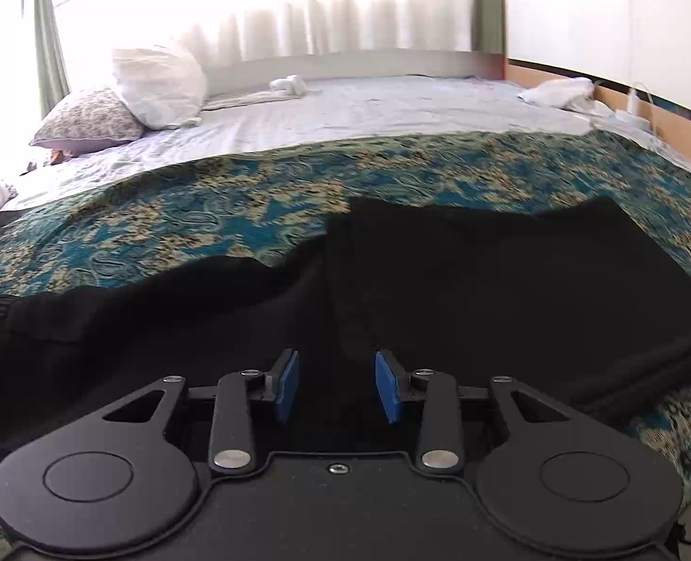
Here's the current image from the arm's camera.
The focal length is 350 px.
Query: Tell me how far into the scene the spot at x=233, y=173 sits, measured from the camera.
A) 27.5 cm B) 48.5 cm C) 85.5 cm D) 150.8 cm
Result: B
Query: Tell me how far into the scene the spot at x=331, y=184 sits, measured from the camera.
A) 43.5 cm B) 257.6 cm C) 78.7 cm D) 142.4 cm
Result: A
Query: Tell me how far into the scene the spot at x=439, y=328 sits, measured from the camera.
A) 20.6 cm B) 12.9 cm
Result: A
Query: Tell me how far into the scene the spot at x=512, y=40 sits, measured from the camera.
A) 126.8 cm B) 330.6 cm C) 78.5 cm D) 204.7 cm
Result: A
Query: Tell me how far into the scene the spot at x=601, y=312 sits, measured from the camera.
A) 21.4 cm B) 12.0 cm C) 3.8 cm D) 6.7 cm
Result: A
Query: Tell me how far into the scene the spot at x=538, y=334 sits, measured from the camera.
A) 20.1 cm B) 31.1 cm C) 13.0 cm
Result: A
